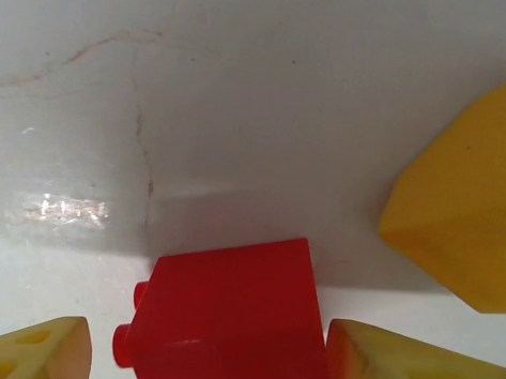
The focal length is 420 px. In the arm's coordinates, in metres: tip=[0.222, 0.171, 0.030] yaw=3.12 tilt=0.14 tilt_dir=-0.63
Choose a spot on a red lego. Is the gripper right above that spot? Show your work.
Red lego: pixel (231, 344)
Where the gripper would land: (209, 338)
Error right in the image ~ 0.006 m
Error up in the image ~ 0.010 m
Image right, in the arm's axes = (cos(yaw), sin(yaw)) = (cos(3.12), sin(3.12)) = (-1.000, 0.022)
Image up, in the arm's axes = (-sin(yaw), cos(yaw)) = (-0.022, -1.000)
Move = error right * image right + error up * image up = 0.006 * (-1.000, 0.022) + 0.010 * (-0.022, -1.000) = (-0.006, -0.010) m
New position = tip + move = (0.222, 0.171) + (-0.006, -0.010) = (0.216, 0.161) m
Length of the move = sqrt((-0.006)**2 + (-0.010)**2) = 0.012 m
Lined up (within 0.02 m)? 0.012 < 0.02, so yes
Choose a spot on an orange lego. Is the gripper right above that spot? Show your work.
Orange lego: pixel (484, 210)
Where the gripper would land: (209, 338)
Error right in the image ~ 0.045 m
Error up in the image ~ 0.039 m
Image right, in the arm's axes = (cos(yaw), sin(yaw)) = (cos(3.12), sin(3.12)) = (-1.000, 0.022)
Image up, in the arm's axes = (-sin(yaw), cos(yaw)) = (-0.022, -1.000)
Move = error right * image right + error up * image up = 0.045 * (-1.000, 0.022) + 0.039 * (-0.022, -1.000) = (-0.046, -0.038) m
New position = tip + move = (0.222, 0.171) + (-0.046, -0.038) = (0.176, 0.133) m
Length of the move = sqrt((-0.046)**2 + (-0.038)**2) = 0.060 m
Lined up (within 0.02 m)? 0.060 >= 0.02, so no
